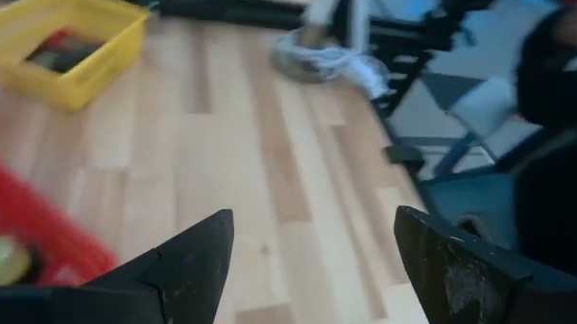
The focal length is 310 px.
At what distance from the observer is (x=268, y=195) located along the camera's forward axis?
32.4cm

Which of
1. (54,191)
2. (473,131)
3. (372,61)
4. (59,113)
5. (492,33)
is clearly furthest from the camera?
(492,33)

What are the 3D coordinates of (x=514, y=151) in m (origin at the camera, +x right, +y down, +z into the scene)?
(0.676, -0.030, 0.919)

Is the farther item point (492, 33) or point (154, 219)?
point (492, 33)

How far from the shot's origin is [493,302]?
62 millimetres

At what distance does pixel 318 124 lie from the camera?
412 millimetres

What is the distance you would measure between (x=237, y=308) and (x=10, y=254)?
16.0 centimetres

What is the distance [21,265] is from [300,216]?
223 millimetres

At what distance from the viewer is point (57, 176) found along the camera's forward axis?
0.919ft

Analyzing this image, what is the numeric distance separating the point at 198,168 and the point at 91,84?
0.482ft

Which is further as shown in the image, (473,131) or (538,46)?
(473,131)

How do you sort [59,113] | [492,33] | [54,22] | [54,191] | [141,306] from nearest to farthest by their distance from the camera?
[141,306] < [54,191] < [59,113] < [54,22] < [492,33]

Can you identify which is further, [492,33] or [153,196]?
[492,33]

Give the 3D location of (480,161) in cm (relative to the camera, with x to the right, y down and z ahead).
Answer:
(107.6, -0.3, 172.3)

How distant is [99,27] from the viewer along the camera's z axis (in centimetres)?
39.8

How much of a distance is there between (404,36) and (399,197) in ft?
1.28

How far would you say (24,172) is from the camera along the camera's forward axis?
0.28 m

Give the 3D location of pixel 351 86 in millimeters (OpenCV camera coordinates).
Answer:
(99, -118, 487)

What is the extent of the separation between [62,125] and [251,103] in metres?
0.21

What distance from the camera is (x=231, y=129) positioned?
36.8cm

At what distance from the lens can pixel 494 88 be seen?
0.72 m

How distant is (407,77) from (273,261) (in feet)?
1.81

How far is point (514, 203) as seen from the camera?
71.5 cm
